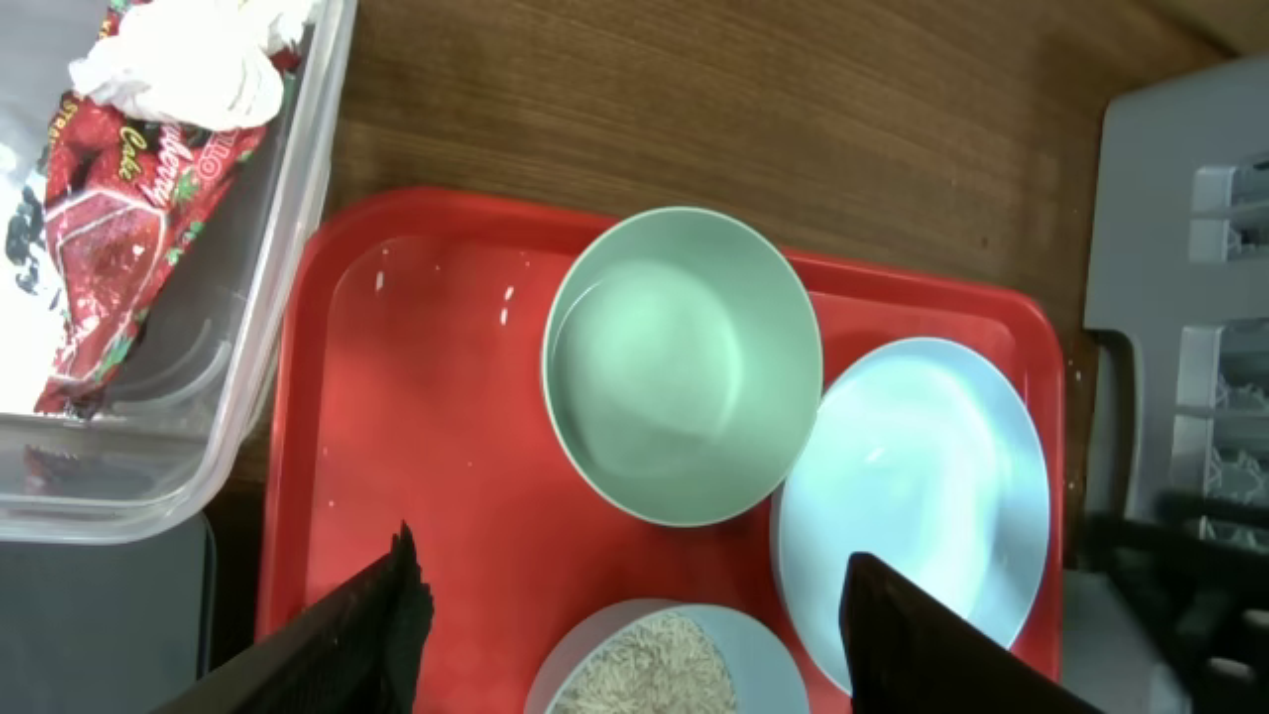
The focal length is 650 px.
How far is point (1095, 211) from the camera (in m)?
0.424
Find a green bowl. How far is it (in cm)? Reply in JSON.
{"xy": [681, 348], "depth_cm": 29.3}
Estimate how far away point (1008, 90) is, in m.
0.394
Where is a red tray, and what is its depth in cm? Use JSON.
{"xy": [417, 445], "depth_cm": 24.6}
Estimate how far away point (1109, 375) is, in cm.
41.0
